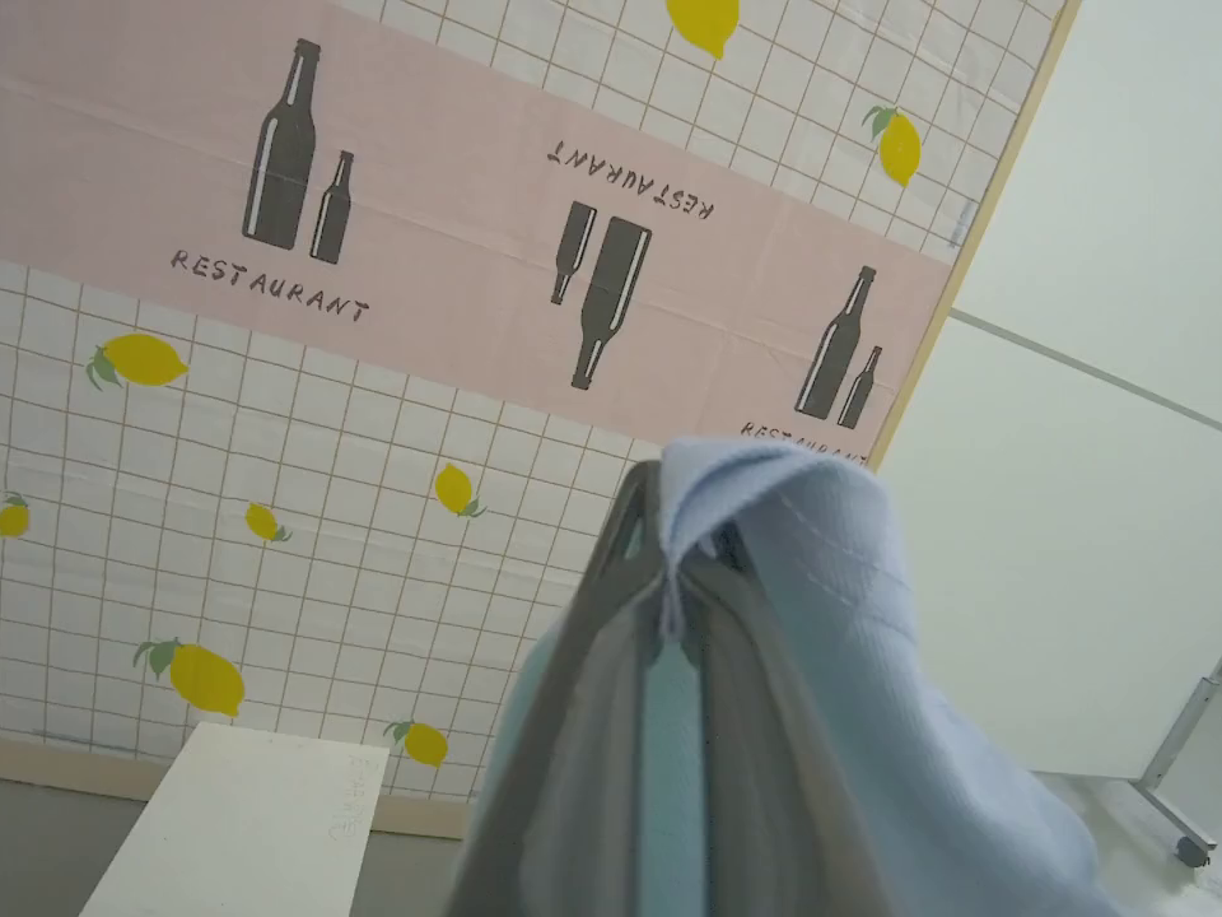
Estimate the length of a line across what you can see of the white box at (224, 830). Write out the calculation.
Physical size ≈ 22.2 cm
Endpoints: (138, 818), (365, 851)
Apparent size = √((365 − 138)² + (851 − 818)²) = 229 px
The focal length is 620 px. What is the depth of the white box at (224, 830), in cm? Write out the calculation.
Distance from the camera = focal length × physical size ÷ apparent size = 620 × 22.2 ÷ 229 = 60.1 cm
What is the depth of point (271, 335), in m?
0.596
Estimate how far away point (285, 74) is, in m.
0.531
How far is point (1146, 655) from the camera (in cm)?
129.0
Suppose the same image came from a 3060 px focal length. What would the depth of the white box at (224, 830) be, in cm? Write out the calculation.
Distance from the camera = focal length × physical size ÷ apparent size = 3060 × 22.2 ÷ 229 = 296.6 cm
